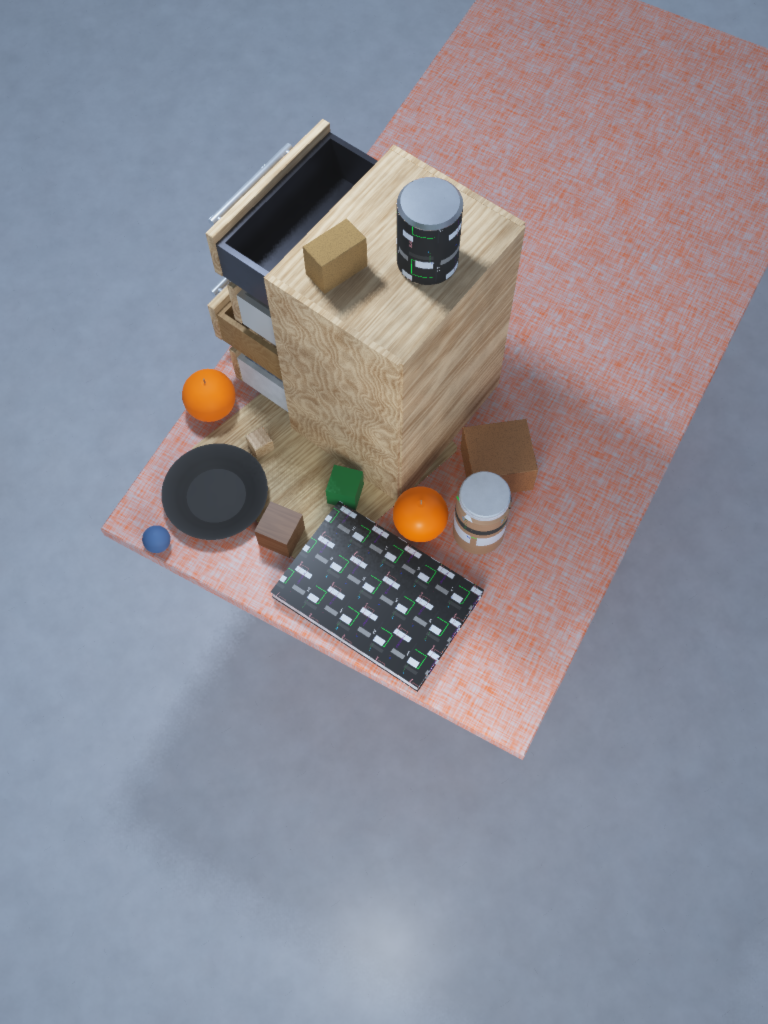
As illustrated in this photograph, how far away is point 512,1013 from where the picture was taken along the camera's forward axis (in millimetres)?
1923

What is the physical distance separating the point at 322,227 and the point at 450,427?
380 millimetres

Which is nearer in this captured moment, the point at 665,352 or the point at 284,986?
the point at 665,352

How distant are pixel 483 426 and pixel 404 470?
0.144m

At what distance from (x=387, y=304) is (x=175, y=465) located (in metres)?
0.477

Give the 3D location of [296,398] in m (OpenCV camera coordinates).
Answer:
(-0.123, -0.160, 1.537)

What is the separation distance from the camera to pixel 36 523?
2.313 metres

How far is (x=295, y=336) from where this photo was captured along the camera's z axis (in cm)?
137.3

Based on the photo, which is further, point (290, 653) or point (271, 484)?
point (290, 653)

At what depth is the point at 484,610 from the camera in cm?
152.7

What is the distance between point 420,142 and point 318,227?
24.70 inches

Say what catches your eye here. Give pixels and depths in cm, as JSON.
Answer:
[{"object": "cube", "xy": [280, 529], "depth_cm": 152.3}, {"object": "can", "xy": [428, 230], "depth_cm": 119.6}]

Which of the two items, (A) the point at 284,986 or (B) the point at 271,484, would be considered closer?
(B) the point at 271,484

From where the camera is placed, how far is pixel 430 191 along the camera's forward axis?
3.976ft

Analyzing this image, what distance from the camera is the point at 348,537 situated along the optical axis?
1549 mm

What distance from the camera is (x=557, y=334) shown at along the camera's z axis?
1.710 m

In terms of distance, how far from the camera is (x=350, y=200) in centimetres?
134.6

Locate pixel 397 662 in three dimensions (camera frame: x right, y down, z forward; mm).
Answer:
(18, 204, 1474)
